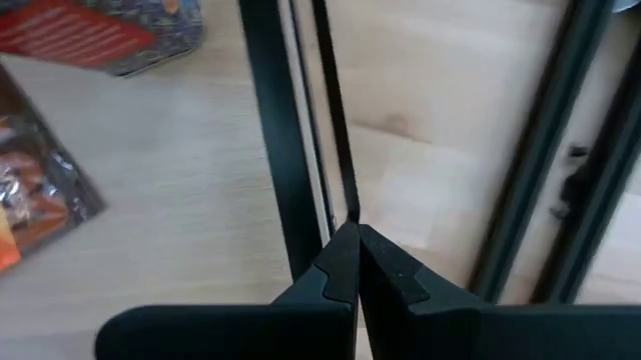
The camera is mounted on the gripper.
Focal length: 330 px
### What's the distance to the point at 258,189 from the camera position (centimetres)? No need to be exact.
29 cm.

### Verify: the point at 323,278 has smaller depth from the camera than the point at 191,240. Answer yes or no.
Yes.

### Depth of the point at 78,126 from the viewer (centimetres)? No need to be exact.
29 cm.

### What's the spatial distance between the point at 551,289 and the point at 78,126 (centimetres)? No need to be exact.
43 cm.

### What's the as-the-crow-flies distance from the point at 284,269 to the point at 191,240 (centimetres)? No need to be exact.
9 cm.

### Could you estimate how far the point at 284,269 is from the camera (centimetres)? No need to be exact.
30 cm.

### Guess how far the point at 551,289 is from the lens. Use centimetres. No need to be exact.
26 cm.

